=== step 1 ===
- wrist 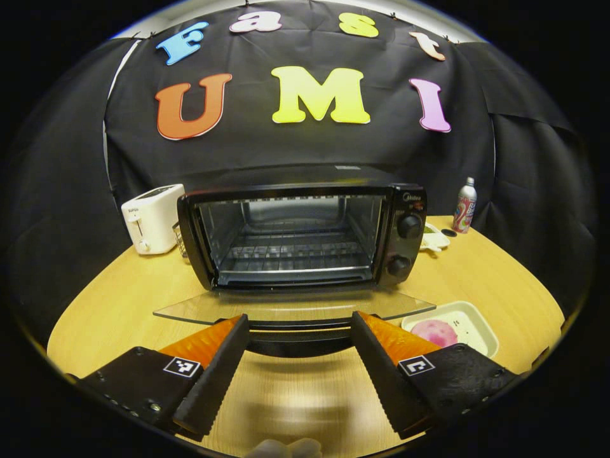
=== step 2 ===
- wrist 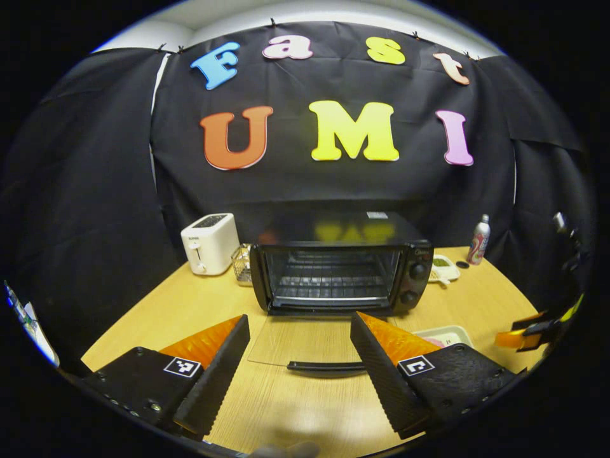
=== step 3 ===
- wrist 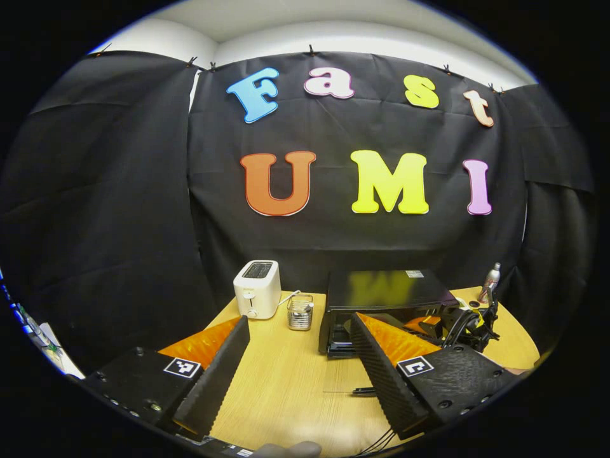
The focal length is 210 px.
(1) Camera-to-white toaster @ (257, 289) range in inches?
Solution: Approx. 21.6 inches.
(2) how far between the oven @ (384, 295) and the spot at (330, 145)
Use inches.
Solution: Approx. 26.4 inches.
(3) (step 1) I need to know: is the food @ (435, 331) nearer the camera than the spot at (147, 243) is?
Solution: Yes.
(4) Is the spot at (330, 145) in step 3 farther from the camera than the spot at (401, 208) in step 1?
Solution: Yes.
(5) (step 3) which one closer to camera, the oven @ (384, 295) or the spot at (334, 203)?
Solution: The oven @ (384, 295).
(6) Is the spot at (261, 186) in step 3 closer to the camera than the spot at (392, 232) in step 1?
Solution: No.
